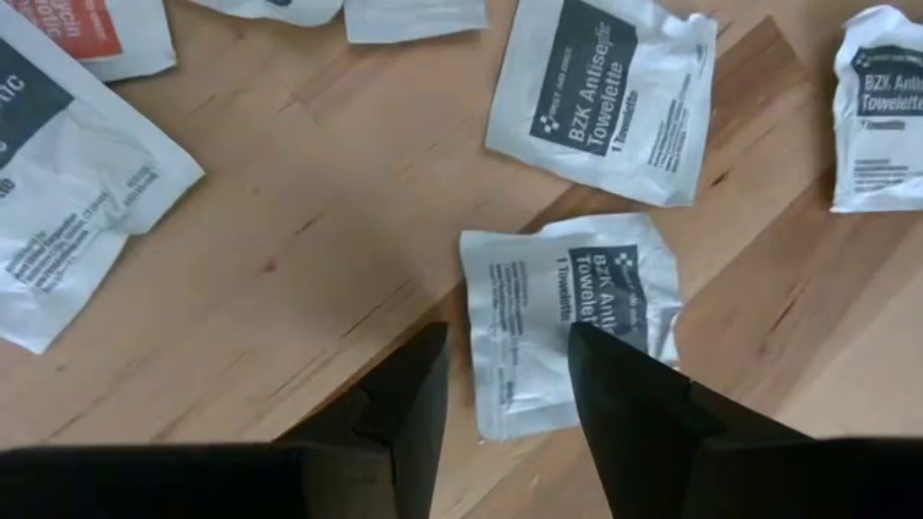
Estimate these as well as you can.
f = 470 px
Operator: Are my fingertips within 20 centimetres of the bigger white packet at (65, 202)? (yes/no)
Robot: yes
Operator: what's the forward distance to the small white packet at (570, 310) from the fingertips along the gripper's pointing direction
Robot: Around 0.008 metres to go.
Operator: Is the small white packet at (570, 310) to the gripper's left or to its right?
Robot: Looks like right.
